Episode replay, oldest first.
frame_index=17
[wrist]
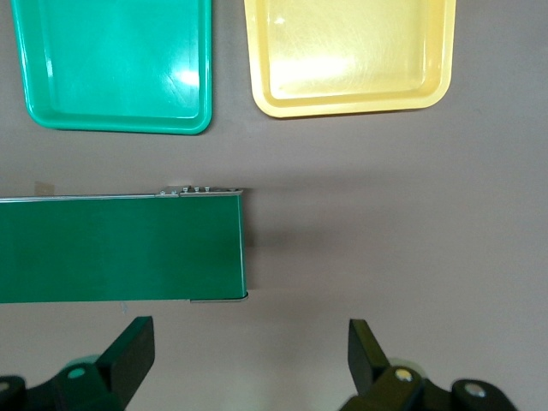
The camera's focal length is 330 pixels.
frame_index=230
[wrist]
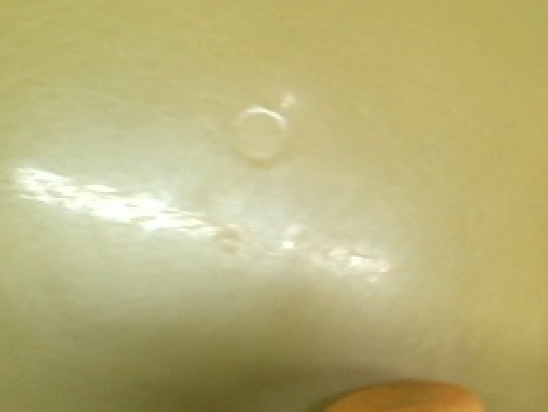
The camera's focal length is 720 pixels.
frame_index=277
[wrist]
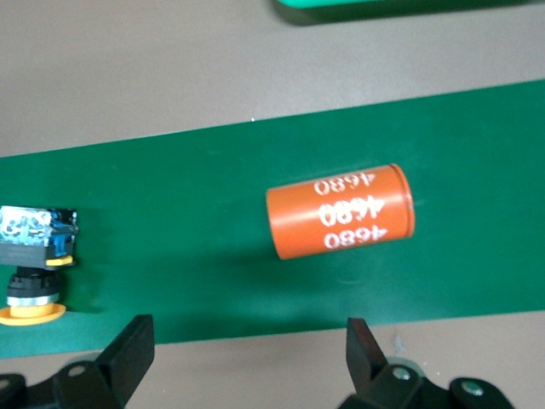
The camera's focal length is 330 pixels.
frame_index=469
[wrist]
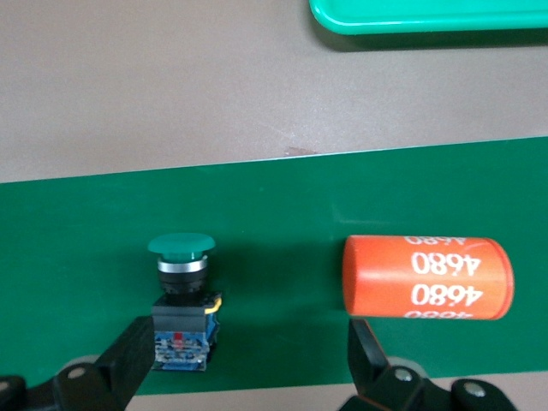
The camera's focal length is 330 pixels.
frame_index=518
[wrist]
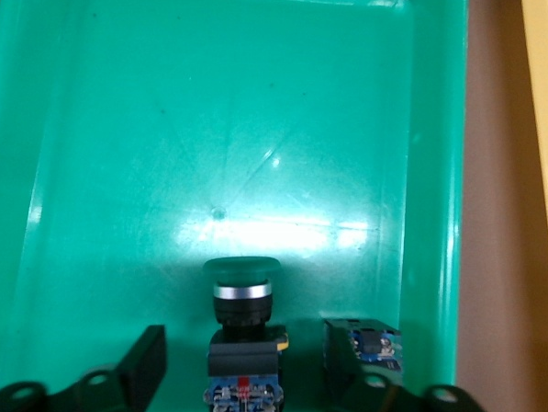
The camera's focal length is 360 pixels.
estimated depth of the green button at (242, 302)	16cm
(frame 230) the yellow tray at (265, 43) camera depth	20cm
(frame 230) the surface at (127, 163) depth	20cm
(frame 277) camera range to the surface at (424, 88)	28cm
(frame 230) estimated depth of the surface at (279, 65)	20cm
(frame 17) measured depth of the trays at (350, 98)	46cm
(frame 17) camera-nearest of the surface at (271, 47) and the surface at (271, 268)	The surface at (271, 47)
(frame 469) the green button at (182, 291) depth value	19cm
